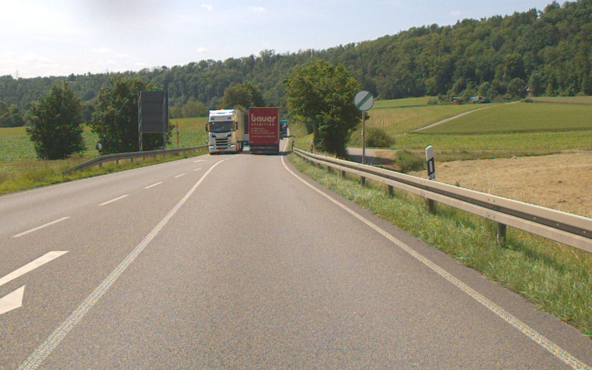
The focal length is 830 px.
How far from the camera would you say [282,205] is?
59.7 feet

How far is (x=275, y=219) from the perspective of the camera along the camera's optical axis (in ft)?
49.4

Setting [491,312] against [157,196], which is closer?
[491,312]

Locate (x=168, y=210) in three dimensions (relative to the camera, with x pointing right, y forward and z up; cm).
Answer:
(-262, 1697, -50)

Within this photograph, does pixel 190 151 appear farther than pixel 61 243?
Yes

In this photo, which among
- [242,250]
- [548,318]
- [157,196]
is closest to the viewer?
[548,318]

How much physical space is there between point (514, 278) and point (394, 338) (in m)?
2.85

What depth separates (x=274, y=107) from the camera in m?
70.3

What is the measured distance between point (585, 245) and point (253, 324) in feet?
10.9

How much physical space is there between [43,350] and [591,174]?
68989mm

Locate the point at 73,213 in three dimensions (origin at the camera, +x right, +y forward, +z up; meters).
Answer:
(-4.51, 16.69, -0.55)

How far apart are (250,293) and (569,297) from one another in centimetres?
292

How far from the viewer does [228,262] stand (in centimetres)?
1001

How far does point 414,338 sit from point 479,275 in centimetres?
320

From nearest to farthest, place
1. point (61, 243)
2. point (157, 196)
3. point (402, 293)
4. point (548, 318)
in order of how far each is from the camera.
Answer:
1. point (548, 318)
2. point (402, 293)
3. point (61, 243)
4. point (157, 196)

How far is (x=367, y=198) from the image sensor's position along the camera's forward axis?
1913 cm

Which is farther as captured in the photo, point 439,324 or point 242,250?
point 242,250

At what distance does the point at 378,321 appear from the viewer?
693cm

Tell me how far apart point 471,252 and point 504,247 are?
0.40 meters

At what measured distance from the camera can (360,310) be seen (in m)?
7.38

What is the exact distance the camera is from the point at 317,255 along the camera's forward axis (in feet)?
35.1

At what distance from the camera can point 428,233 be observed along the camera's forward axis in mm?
12429

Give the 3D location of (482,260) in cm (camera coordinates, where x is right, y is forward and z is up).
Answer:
(217, 979, -83)
